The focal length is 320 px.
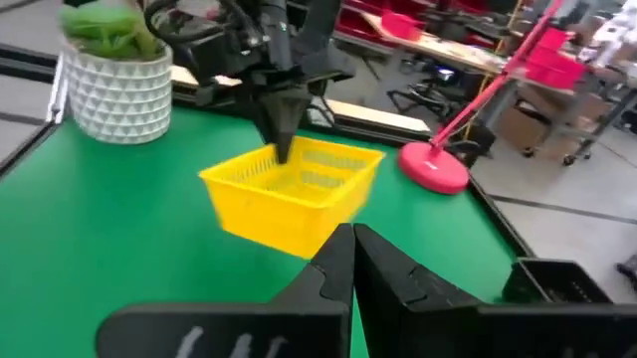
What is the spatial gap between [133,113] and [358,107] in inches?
19.92

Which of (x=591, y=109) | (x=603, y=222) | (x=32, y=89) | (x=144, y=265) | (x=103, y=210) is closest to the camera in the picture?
(x=144, y=265)

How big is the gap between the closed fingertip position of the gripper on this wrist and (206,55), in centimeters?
25.5

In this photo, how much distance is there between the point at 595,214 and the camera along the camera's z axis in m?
2.570

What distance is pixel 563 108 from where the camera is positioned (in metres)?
2.827

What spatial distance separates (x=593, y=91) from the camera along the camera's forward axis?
8.716ft

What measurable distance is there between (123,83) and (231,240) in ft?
0.793

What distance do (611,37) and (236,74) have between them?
3.353 metres

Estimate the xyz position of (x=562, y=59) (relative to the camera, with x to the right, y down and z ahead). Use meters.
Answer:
(1.716, -0.858, 2.270)

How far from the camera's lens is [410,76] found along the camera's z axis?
3.750 metres

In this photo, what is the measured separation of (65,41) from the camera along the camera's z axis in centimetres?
39.5

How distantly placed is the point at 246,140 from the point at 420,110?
2.826 meters

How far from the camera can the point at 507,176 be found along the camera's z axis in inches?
103.51

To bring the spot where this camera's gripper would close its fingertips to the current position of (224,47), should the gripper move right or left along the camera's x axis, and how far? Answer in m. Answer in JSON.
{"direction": "left", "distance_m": 0.096}

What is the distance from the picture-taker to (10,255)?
0.975ft

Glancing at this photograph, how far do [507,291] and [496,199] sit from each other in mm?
2122

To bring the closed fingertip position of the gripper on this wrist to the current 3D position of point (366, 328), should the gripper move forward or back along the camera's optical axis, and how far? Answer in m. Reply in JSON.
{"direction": "back", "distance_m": 0.024}

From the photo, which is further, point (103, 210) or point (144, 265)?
point (103, 210)

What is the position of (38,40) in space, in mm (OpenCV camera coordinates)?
(-1901, -941, 2156)

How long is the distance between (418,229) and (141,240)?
379 mm

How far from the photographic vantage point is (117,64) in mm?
391

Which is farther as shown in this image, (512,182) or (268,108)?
(512,182)

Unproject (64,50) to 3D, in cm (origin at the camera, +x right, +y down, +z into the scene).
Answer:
(-31.6, -16.0, 39.3)

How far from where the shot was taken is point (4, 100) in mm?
482

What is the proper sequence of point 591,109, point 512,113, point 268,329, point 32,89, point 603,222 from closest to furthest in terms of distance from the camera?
point 268,329 < point 32,89 < point 603,222 < point 591,109 < point 512,113

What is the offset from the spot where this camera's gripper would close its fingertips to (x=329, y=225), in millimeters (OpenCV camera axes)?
(-3, 19, 158)
